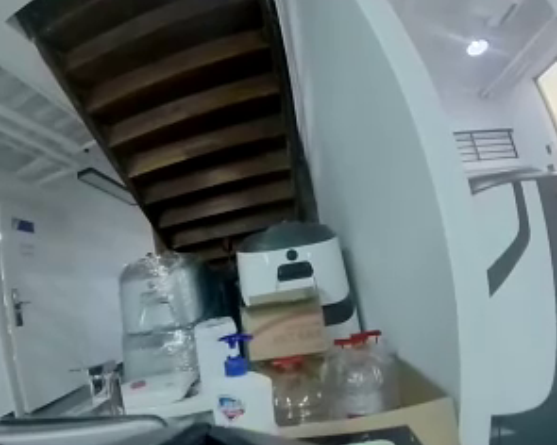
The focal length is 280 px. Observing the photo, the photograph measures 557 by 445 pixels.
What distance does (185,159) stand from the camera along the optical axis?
76.63 inches

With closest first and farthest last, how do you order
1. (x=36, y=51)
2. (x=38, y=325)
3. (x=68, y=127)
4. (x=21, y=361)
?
(x=36, y=51)
(x=21, y=361)
(x=38, y=325)
(x=68, y=127)

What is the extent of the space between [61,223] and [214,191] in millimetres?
1853

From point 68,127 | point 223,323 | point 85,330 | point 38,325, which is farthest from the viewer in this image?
point 85,330

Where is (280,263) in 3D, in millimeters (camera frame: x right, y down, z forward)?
(11, 181, 1291)

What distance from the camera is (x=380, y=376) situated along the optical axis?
2.798 ft

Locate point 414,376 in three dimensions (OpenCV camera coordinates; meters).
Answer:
(0.440, 0.449, 0.780)

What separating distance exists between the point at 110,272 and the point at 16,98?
7.634ft

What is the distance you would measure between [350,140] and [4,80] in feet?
7.497

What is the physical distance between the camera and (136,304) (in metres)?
1.367

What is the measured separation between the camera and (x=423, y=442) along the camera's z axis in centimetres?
50.8

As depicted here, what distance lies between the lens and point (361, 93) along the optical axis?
969 millimetres

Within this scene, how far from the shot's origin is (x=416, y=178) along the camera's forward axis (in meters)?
0.725

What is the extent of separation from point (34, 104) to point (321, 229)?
2.382 metres

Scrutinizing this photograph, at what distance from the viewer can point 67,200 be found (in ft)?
9.161

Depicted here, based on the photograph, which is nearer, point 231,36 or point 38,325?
point 231,36

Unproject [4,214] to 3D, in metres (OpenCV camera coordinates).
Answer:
(-2.406, -0.217, 1.890)

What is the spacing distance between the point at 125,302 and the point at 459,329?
1512 millimetres

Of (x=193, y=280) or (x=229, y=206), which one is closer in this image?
(x=193, y=280)

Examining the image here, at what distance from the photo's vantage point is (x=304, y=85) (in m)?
1.862

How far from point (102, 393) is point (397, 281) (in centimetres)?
90.3

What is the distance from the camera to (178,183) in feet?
6.991

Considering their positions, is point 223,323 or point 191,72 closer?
point 223,323
